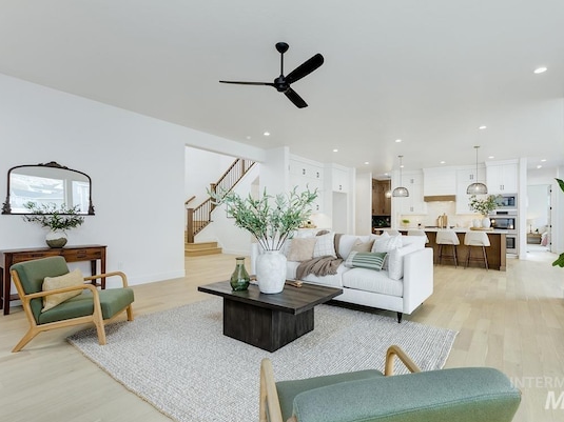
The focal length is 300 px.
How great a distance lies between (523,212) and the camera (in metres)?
7.92

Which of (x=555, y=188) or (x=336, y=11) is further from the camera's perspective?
(x=555, y=188)

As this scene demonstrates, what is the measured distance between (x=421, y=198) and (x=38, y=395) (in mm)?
10016

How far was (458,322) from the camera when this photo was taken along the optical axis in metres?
3.19

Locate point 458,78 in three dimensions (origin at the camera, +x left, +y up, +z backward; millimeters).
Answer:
(-2144, 1609, -3483)

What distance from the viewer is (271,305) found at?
2.50 m

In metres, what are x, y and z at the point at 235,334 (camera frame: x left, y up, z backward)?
(0.44, -1.19, -2.88)

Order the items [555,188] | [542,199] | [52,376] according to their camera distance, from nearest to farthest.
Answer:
1. [52,376]
2. [555,188]
3. [542,199]

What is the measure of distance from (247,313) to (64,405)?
137 cm

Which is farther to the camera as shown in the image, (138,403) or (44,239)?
(44,239)

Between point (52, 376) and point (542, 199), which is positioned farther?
point (542, 199)

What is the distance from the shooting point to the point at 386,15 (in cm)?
248

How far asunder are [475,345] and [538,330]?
0.91 metres

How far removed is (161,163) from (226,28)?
3.31m

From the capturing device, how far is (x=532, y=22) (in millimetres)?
2455

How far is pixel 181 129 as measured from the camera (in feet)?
19.1

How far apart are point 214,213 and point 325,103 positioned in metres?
6.69

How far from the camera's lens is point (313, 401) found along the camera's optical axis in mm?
657

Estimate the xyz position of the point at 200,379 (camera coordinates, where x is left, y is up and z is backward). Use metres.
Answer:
(0.57, -1.21, -2.16)

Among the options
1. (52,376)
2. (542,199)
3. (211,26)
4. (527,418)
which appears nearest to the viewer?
(527,418)

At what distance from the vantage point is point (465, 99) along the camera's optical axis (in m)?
4.07

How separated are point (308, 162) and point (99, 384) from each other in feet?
23.3

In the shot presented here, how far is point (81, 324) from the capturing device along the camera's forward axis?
3052 mm
